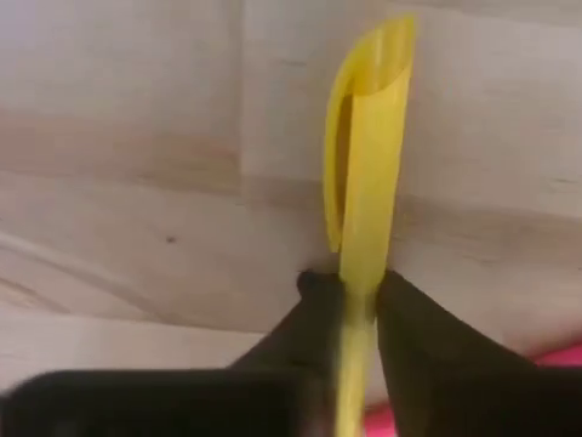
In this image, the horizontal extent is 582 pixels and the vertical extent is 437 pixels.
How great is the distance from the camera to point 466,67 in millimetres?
76

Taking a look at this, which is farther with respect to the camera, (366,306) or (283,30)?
(366,306)

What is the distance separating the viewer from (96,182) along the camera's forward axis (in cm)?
9.8

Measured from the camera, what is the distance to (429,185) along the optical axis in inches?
3.51

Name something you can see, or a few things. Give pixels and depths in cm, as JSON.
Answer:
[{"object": "yellow marker", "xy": [361, 158], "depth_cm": 8.6}]

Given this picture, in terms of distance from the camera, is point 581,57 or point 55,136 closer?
point 581,57

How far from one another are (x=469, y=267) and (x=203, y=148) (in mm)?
73

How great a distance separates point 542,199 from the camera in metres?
0.088

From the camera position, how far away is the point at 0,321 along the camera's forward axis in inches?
4.92

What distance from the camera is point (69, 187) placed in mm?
100

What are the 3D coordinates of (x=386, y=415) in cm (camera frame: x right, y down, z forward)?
(3.1, 6.4, 12.5)

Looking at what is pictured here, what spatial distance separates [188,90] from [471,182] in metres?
0.066

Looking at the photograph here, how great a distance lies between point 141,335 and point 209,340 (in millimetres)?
21

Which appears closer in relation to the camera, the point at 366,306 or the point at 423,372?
the point at 423,372

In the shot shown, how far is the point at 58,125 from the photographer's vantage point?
0.092 m

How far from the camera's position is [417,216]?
93 mm

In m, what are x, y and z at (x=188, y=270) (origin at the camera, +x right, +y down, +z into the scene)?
(-0.027, 0.014, 0.108)

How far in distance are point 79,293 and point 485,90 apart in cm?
11.7
